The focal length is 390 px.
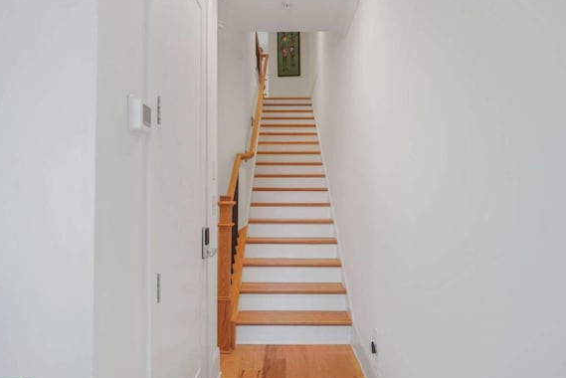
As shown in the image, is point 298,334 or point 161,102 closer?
point 161,102

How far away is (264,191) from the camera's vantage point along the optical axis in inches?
182

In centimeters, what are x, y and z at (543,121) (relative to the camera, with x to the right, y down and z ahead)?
(52, -13, 78)

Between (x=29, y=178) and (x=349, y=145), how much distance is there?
2.53m

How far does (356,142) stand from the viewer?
2.87 meters

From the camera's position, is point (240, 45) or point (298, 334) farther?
point (240, 45)

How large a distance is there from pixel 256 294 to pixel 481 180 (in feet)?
8.37

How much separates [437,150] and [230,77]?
349 centimetres

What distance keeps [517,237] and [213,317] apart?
2.01m

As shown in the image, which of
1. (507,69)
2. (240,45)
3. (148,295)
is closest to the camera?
(507,69)

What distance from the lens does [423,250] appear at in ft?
4.80

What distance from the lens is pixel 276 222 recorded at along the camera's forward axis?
13.4 ft

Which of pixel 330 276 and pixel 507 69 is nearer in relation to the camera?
pixel 507 69

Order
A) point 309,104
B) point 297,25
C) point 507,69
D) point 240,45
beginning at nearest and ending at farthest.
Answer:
point 507,69, point 297,25, point 240,45, point 309,104

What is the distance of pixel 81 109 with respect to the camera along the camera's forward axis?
3.12 feet

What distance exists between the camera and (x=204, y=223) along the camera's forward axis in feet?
7.30

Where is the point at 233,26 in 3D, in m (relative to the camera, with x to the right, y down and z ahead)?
(-0.45, -1.47, 3.57)

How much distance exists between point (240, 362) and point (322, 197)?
2285 mm

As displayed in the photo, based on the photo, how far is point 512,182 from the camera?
2.88 ft

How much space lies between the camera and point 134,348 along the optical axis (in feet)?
3.92

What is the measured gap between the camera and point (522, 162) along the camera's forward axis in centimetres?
84

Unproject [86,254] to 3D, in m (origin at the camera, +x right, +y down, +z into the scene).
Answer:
(-0.47, 0.16, 0.94)

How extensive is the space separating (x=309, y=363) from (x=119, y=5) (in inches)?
96.7
